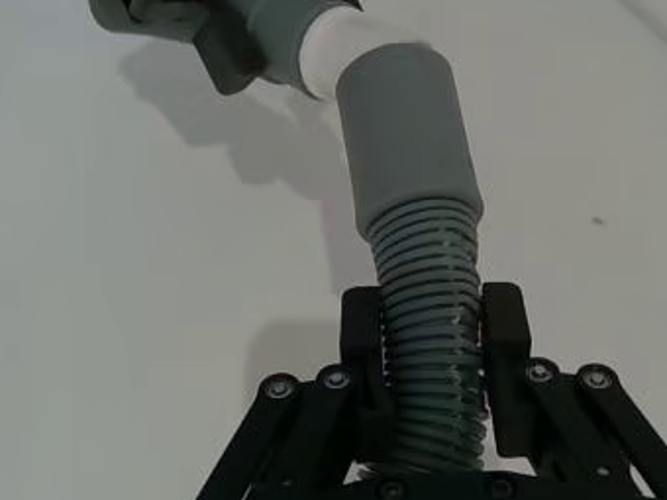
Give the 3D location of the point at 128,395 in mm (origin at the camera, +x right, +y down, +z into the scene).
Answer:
(-68, 48, 266)

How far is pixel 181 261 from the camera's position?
0.301 metres

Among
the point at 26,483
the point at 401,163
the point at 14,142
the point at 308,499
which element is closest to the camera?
the point at 308,499

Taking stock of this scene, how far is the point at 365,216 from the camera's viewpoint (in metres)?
0.171

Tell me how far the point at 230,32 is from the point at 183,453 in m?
0.137

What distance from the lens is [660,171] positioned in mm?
401

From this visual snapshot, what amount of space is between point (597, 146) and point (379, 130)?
0.270m

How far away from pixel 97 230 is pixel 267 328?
0.254 ft

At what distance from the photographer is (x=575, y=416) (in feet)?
0.453

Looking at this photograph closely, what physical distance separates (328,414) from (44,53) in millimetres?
271

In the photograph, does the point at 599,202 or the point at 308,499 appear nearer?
the point at 308,499

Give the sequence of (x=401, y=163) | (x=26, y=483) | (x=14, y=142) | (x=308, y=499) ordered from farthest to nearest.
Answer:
1. (x=14, y=142)
2. (x=26, y=483)
3. (x=401, y=163)
4. (x=308, y=499)

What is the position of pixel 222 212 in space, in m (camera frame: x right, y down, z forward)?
(-0.044, -0.015, 0.314)

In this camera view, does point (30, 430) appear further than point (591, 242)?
No

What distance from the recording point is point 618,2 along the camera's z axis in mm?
468

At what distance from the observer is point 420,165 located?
168 mm

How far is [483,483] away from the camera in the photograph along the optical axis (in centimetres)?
11.8

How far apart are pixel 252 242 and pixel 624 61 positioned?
10.57 inches

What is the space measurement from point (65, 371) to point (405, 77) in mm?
163

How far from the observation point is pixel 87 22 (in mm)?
365

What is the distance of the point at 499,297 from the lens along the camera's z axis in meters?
0.161

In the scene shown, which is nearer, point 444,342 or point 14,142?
point 444,342

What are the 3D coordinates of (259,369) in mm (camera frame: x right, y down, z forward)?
(-26, 43, 281)
